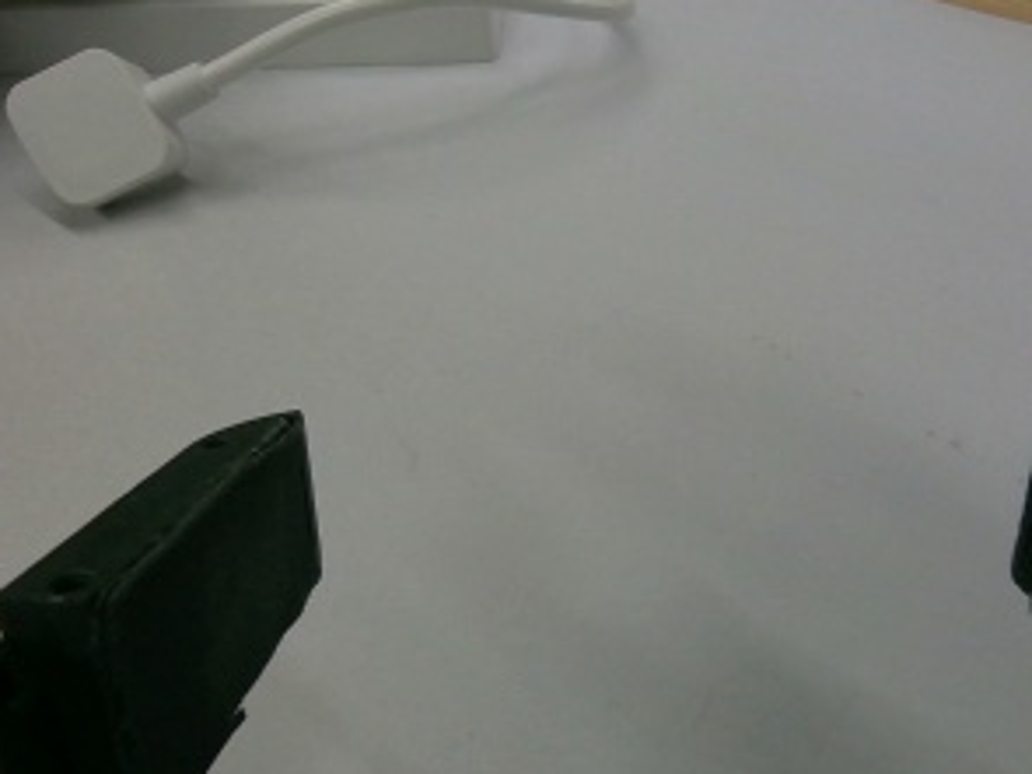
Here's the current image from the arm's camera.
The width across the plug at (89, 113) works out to 5.4 centimetres.
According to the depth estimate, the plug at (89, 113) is 21.3 centimetres from the camera.
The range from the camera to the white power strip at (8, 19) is 27.4 centimetres.
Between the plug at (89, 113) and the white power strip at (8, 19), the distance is 10.9 centimetres.
